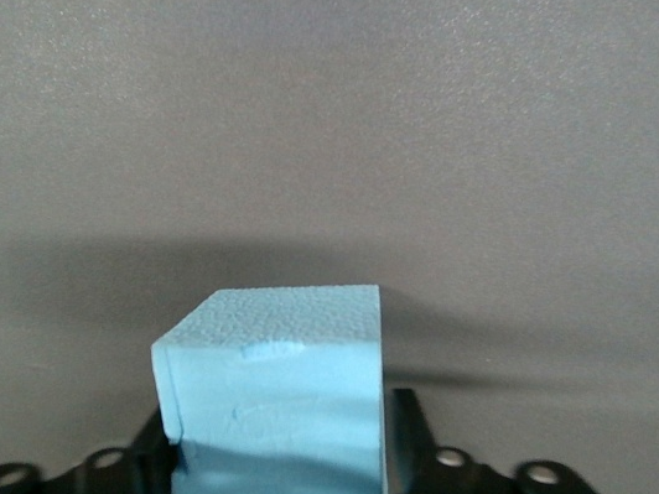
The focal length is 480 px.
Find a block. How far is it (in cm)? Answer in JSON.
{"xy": [266, 372], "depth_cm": 11.4}
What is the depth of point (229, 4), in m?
0.16
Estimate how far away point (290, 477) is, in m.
0.12
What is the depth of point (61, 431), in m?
0.19
